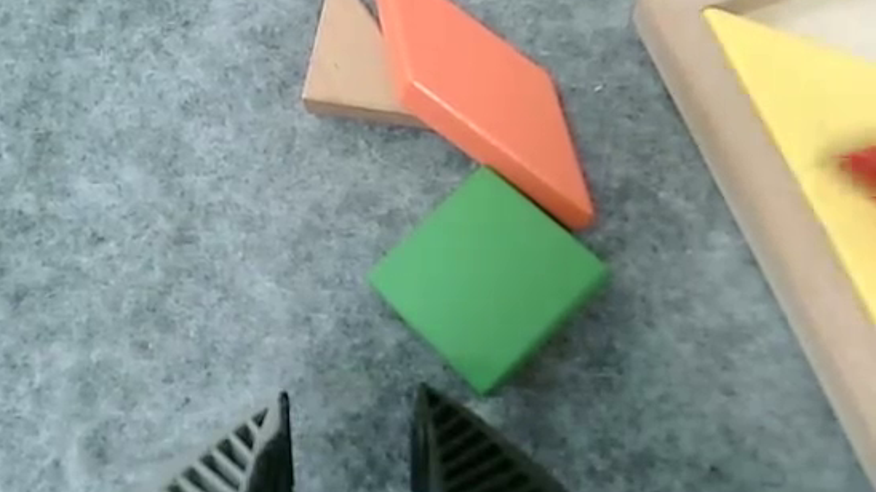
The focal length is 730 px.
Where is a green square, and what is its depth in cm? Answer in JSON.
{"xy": [489, 280], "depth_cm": 13.6}
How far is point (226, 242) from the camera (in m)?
0.160
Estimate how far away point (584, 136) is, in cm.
15.2
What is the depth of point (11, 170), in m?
0.168
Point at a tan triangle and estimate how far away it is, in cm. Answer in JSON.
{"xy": [342, 59], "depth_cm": 15.7}
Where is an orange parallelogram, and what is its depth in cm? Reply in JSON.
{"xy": [478, 90], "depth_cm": 14.7}
